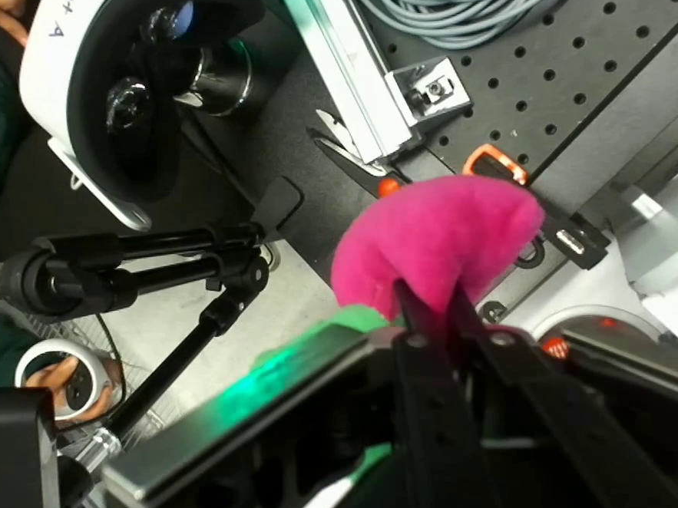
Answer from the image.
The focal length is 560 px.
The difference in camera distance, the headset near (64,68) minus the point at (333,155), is -11 centimeters.
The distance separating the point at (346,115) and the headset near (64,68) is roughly 18 centimeters.
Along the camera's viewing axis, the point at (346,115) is 40 centimeters out.
